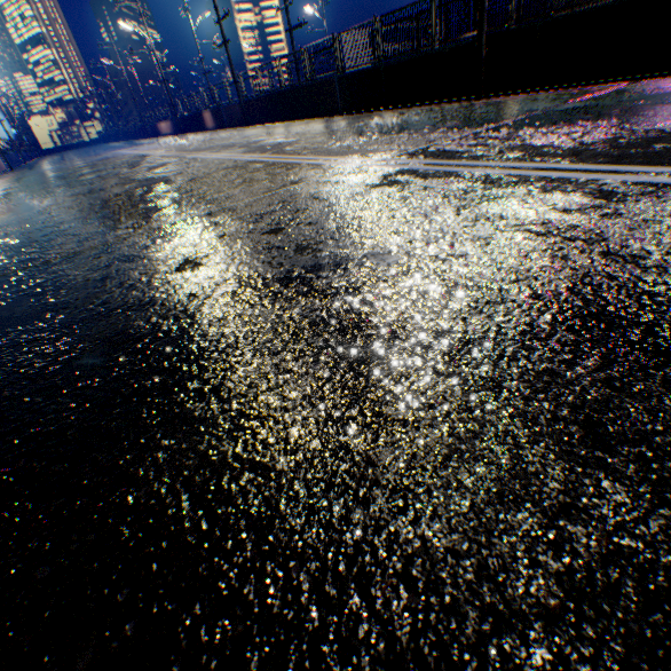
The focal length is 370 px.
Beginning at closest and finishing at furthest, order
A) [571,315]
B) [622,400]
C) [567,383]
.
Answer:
[622,400] → [567,383] → [571,315]

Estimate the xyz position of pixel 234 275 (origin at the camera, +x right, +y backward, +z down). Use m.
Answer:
(-0.61, -2.21, -0.36)

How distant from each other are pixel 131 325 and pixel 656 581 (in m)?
2.07

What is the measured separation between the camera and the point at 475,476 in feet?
2.77

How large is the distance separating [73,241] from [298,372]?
12.2 ft

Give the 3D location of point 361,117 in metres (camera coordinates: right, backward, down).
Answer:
(0.88, -12.70, -7.40)

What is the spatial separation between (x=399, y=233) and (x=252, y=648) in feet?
7.10

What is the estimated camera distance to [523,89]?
9379 mm

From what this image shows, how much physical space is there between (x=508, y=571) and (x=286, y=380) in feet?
2.71

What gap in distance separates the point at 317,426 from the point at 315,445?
0.24 feet

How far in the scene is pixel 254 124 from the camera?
2232 cm

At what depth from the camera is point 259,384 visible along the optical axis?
1280 mm

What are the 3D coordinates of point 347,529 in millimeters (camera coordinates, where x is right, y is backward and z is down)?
(26, -792, 427)

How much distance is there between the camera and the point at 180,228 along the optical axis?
11.4 ft

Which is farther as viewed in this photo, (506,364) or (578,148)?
(578,148)

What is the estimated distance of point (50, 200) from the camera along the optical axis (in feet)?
23.7

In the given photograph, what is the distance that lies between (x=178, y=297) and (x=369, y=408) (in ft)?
4.77

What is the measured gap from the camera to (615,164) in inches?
111

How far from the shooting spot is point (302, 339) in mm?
1478

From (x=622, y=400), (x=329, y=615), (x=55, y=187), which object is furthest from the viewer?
(x=55, y=187)

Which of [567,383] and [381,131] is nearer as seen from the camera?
[567,383]

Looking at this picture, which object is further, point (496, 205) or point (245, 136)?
point (245, 136)

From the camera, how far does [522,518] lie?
749 millimetres
